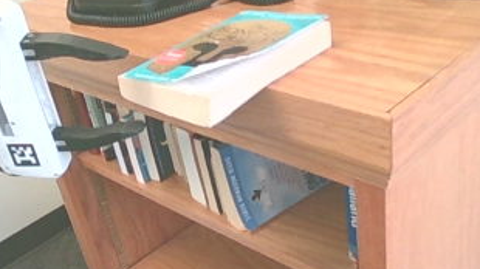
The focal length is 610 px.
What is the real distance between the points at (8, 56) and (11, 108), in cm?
6.3
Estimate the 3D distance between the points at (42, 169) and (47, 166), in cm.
0.8
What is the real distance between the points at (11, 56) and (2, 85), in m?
0.04
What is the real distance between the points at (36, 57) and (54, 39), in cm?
2.6
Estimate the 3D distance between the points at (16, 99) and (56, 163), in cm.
8.5
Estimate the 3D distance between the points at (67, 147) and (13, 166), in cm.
7.1
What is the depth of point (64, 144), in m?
0.65
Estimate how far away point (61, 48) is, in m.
0.58
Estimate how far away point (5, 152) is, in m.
0.66
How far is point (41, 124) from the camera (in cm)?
63.1
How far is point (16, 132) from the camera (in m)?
0.64
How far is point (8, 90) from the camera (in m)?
0.60
